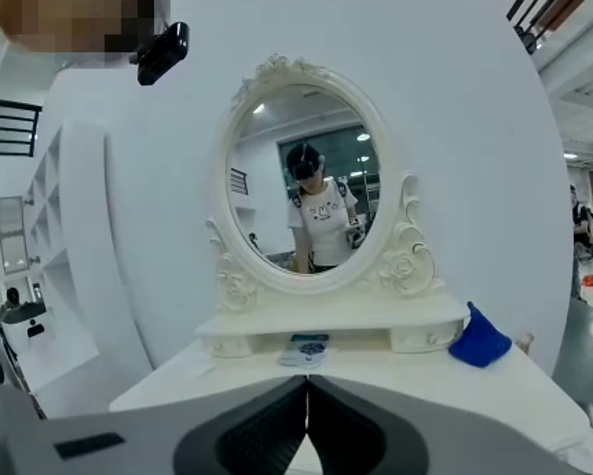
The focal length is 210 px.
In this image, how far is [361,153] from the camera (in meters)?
0.541

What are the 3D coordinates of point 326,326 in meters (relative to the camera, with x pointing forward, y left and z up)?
(0.455, -0.071, -0.209)

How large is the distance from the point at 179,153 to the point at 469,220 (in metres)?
0.970

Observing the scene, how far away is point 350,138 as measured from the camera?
0.547 metres

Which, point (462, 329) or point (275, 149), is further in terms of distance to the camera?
point (275, 149)

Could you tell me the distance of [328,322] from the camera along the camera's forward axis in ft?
1.535

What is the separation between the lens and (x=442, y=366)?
32.0 centimetres

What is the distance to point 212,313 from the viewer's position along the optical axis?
71.4 centimetres

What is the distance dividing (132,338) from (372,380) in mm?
1147

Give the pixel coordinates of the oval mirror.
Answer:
(307, 183)

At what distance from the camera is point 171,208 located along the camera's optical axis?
74.8cm

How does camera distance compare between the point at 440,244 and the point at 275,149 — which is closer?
the point at 440,244

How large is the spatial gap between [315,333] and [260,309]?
0.616ft

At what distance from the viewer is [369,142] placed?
0.530 meters

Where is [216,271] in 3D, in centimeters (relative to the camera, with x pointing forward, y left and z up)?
(66.8, 26.8, -11.0)

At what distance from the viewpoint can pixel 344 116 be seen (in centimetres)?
54.5

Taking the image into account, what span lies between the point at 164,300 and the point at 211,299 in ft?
0.926

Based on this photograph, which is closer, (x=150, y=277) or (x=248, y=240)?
(x=248, y=240)
